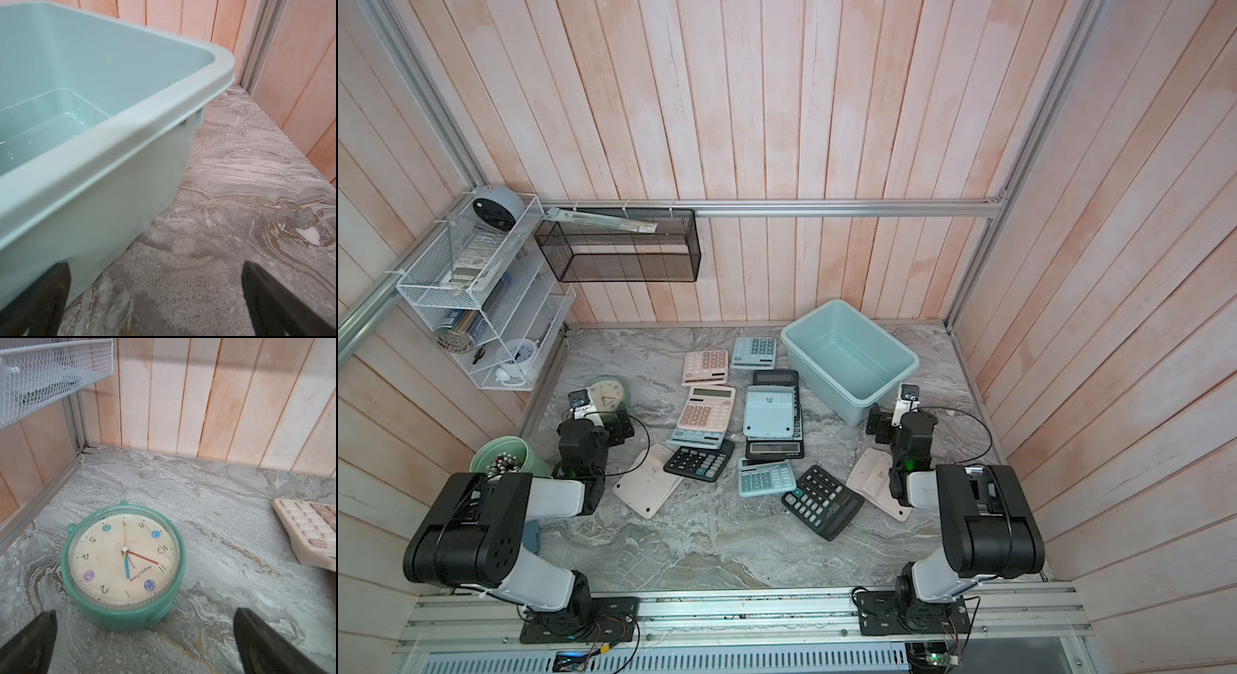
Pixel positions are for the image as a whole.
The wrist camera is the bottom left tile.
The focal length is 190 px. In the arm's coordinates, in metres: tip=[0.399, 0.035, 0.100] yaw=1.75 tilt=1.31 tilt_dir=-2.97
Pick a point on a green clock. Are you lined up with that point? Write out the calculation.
Green clock: at (124, 565)
Where the gripper would land if lowered vertically: (143, 662)
Error right in the picture: about -0.018 m
Error up in the picture: about 0.059 m
Picture right, in the arm's axes = (cos(yaw), sin(yaw)) = (cos(1.75), sin(1.75)) = (-0.178, 0.984)
Picture up, in the arm's axes = (-sin(yaw), cos(yaw)) = (-0.984, -0.178)
Move = error right * picture right + error up * picture up = -0.018 * (-0.178, 0.984) + 0.059 * (-0.984, -0.178) = (-0.055, -0.028) m
New position = tip + move = (0.399, 0.035) + (-0.055, -0.028) = (0.344, 0.007) m
Length of the move = sqrt((-0.055)^2 + (-0.028)^2) = 0.062 m
Lined up (within 0.02 m)? 0.062 >= 0.02, so no
